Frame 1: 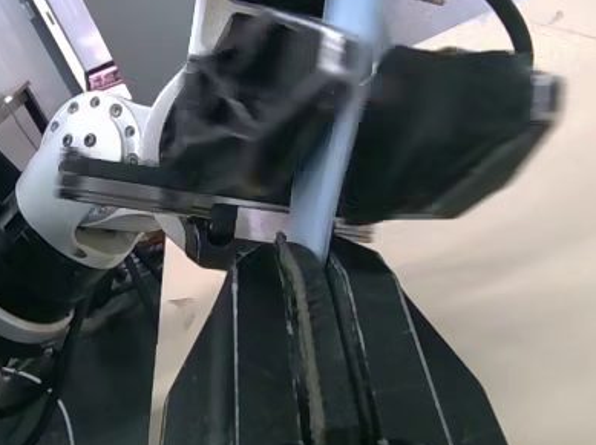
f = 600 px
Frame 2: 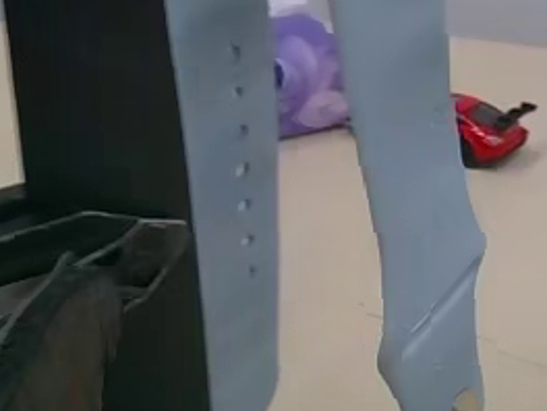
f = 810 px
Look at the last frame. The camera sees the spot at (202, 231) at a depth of 11.9 cm.
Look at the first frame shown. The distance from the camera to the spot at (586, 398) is 22.8 cm.
